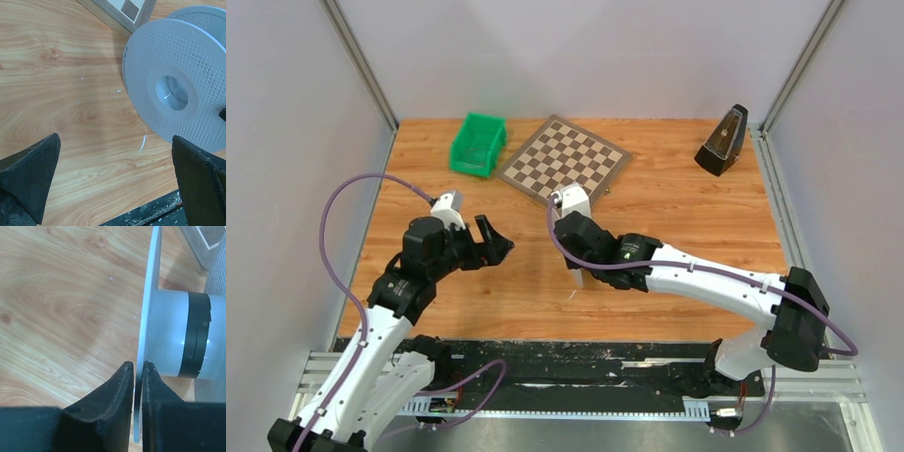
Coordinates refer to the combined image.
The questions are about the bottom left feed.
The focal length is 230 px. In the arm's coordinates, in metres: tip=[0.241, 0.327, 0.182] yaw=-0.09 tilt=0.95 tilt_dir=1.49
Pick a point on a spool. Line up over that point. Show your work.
Spool: at (171, 341)
Where the gripper would land: (142, 362)
Gap right in the image ≈ 0.025 m
Gap up in the image ≈ 0.018 m
Image right, in the arm's axes = (cos(yaw), sin(yaw)) = (cos(-0.09), sin(-0.09)) = (0.996, -0.090)
Image up, in the arm's axes = (-sin(yaw), cos(yaw)) = (0.090, 0.996)
Move = gap right * image right + gap up * image up = 0.025 * (0.996, -0.090) + 0.018 * (0.090, 0.996) = (0.027, 0.016) m
New position = tip + move = (0.241, 0.327) + (0.027, 0.016) = (0.268, 0.343) m
Distance to move = sqrt(0.027^2 + 0.016^2) = 0.031 m
Already lined up (within 0.02 m)? 0.031 >= 0.02, so no
